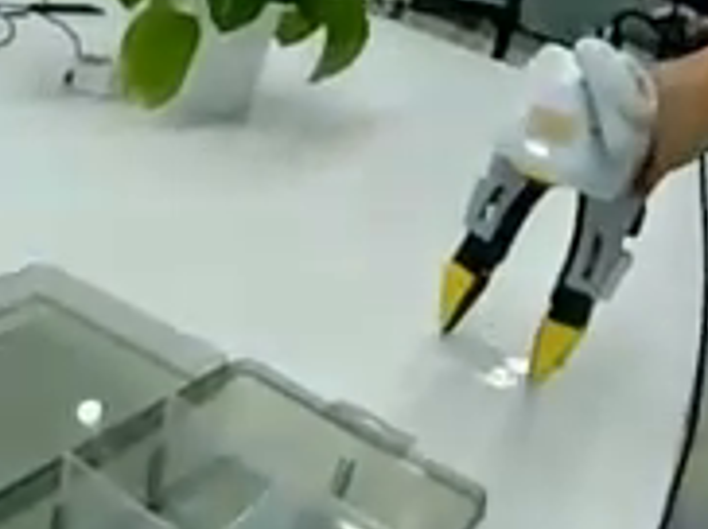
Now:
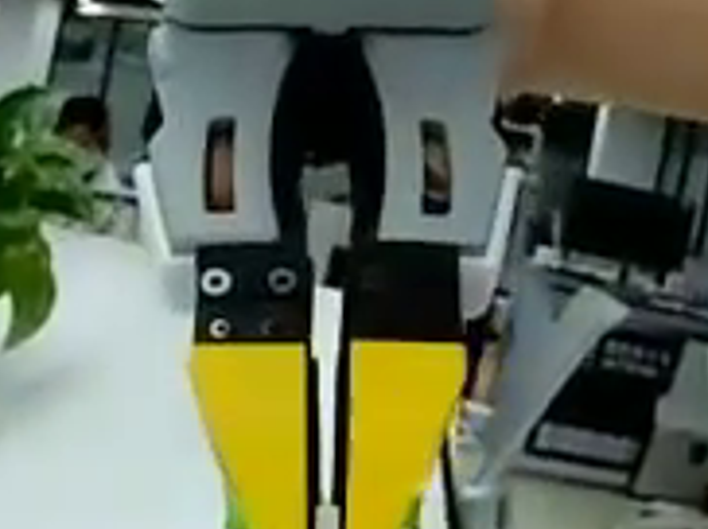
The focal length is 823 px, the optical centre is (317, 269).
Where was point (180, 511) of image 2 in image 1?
hidden
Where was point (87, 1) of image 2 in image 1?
out of view
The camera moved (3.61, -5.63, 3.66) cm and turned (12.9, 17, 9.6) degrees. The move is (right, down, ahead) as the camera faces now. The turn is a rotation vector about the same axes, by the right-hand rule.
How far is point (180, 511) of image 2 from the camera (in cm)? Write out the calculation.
Same point in image 1: hidden, so can't triangulate
Depth: about 60.7 cm
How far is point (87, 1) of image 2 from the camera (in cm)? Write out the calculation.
Same point in image 1: out of view, so can't triangulate
Depth: about 521.2 cm
